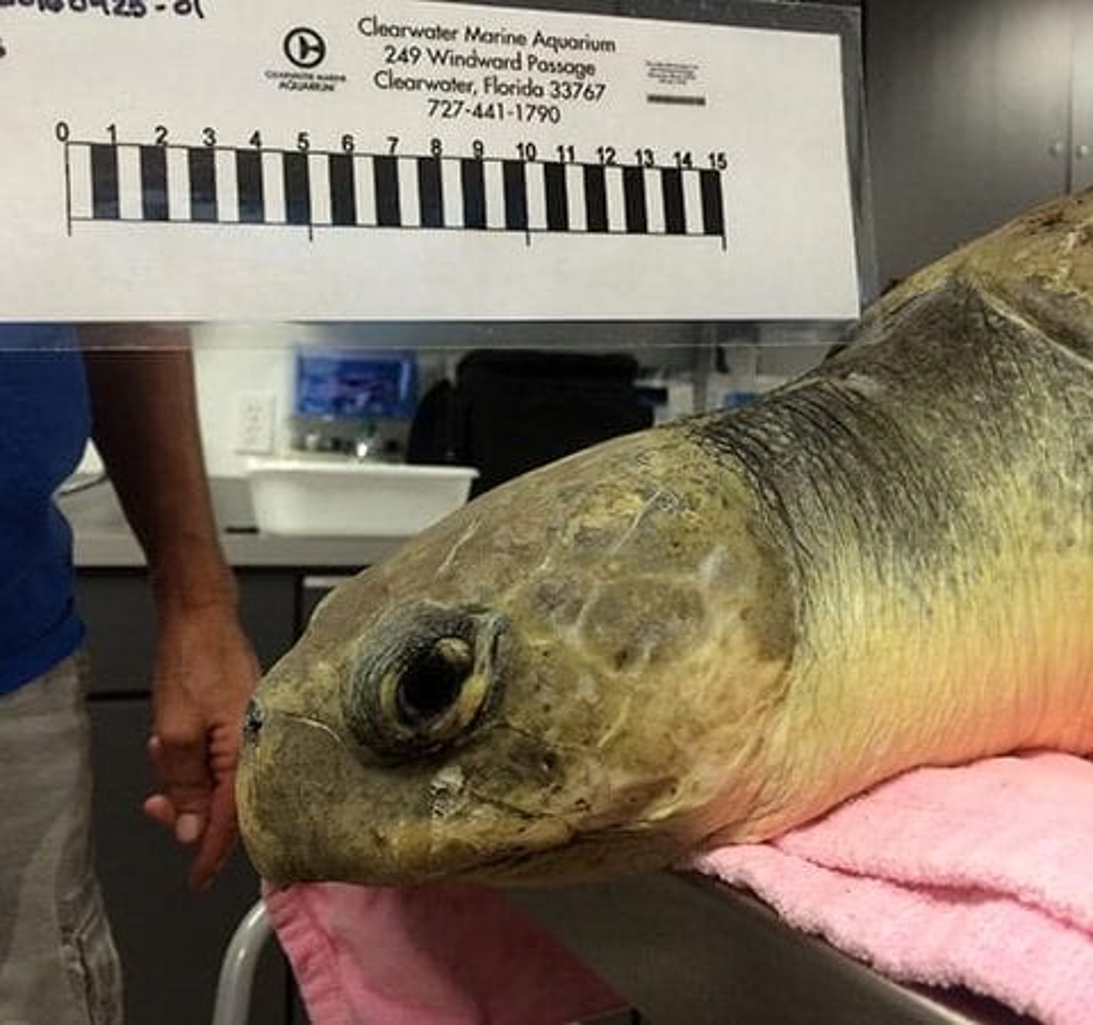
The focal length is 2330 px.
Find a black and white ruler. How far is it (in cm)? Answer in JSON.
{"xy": [383, 192], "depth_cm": 53.3}
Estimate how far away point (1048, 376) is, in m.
0.52
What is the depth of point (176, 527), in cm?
71.9
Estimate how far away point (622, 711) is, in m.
0.47
